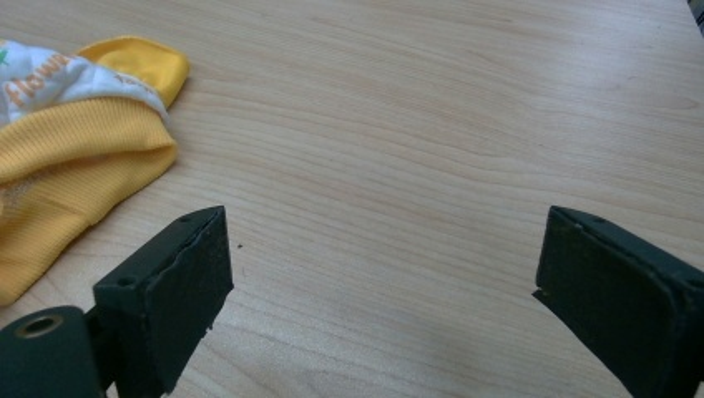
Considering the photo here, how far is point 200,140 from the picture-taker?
185 mm

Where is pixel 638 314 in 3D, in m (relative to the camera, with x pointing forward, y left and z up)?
(0.067, -0.054, -0.022)

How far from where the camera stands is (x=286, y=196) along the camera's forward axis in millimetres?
164

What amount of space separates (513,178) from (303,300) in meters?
0.12

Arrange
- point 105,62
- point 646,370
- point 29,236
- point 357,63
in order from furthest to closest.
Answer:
point 357,63, point 105,62, point 29,236, point 646,370

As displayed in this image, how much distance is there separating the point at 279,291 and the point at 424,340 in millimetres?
56

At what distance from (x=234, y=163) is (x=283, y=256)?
0.190 ft

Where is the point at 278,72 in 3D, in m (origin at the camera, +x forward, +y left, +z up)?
(0.223, 0.045, 0.079)

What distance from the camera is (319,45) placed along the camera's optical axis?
24.3 cm

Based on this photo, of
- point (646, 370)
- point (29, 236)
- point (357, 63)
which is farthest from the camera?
point (357, 63)

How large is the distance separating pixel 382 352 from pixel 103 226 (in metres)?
0.13

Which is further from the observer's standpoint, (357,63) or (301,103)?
(357,63)

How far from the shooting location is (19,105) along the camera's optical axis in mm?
136

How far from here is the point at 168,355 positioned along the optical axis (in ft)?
0.21

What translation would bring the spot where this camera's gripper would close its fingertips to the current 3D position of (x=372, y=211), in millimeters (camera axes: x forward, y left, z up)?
(48, -1, 1)

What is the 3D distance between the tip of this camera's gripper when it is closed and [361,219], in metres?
0.05

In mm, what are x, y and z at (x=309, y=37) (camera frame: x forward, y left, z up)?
(250, 29, 112)

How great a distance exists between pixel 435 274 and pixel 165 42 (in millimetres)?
230

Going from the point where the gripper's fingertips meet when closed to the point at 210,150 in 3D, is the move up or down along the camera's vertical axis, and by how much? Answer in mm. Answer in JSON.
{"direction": "up", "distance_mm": 31}

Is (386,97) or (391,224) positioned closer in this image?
(391,224)

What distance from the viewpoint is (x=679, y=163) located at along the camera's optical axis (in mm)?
185

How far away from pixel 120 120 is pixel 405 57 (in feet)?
0.56

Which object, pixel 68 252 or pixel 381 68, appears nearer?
pixel 68 252

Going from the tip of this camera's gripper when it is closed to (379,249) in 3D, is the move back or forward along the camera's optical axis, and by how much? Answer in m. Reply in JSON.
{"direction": "forward", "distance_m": 0.037}

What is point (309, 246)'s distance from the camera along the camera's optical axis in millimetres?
149

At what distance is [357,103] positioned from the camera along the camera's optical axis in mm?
207

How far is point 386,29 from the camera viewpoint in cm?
25.9
